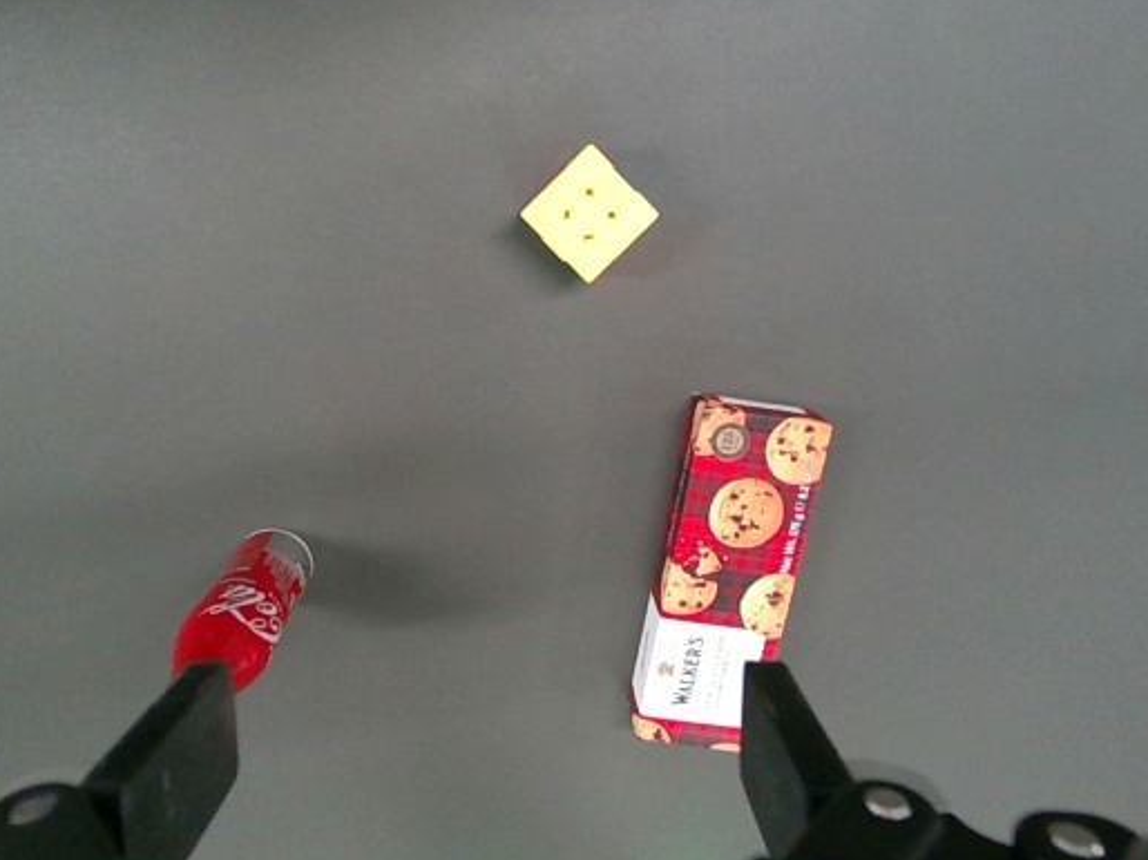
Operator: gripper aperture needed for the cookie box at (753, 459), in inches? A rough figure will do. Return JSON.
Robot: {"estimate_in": 4}
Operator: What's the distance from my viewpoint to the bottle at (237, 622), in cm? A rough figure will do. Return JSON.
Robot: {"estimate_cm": 47}
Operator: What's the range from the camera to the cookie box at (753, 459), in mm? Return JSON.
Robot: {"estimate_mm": 541}
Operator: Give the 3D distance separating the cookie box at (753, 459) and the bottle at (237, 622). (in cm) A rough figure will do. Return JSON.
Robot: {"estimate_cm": 32}
